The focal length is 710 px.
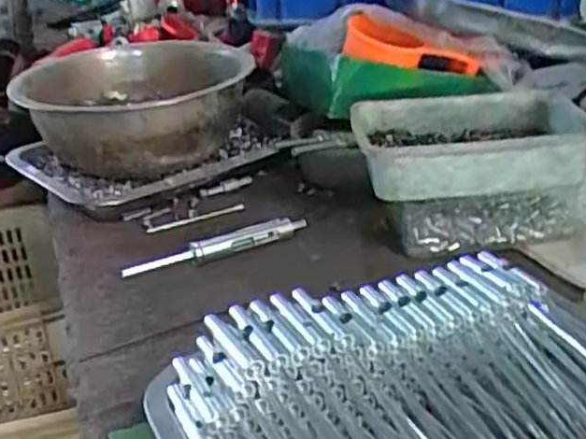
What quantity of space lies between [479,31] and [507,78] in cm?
7.1

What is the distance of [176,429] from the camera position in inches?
13.89

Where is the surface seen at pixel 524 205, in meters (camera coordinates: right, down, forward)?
(0.180, -0.011, 0.551)

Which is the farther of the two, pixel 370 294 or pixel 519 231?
pixel 519 231

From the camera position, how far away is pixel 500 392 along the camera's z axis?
40.8 centimetres

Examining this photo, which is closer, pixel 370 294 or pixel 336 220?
pixel 370 294

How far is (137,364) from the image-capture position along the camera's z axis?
1.490 ft

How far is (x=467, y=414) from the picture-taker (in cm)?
40.3

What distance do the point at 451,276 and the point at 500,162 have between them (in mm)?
110

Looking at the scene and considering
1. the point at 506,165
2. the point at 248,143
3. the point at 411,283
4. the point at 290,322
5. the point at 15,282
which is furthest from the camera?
the point at 15,282

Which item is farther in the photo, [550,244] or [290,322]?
[550,244]

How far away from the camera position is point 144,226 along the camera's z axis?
61.0 centimetres

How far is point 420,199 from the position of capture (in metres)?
0.499

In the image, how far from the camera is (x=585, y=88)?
70.0 centimetres

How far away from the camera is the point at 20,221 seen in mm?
1189

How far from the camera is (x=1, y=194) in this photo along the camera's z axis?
3.895 feet

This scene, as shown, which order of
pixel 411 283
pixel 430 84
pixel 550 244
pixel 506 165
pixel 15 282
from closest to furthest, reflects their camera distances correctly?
pixel 411 283
pixel 506 165
pixel 550 244
pixel 430 84
pixel 15 282

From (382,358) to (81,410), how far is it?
180 mm

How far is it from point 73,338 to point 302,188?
0.240 meters

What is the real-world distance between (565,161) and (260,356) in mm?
268

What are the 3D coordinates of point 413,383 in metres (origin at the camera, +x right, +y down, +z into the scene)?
(0.066, 0.090, 0.392)

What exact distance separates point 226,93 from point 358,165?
126 millimetres

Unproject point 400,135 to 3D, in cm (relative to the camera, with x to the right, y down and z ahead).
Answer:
(8.6, -6.7, 56.7)
